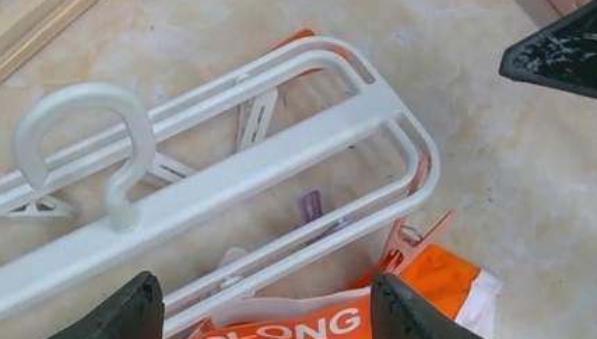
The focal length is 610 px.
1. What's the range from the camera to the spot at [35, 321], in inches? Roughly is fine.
14 in, roughly.
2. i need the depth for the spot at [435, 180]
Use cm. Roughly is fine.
About 34 cm from the camera.
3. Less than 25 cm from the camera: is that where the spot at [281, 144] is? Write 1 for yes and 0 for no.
0
